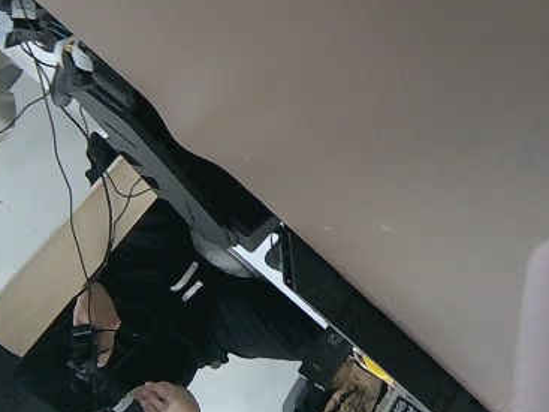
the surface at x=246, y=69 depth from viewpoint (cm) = 51.5
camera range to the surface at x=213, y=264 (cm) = 175.6
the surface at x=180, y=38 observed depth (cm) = 53.9
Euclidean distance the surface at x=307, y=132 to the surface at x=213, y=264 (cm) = 125.0
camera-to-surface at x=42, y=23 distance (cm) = 85.9
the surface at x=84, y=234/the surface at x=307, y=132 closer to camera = surface at x=307, y=132
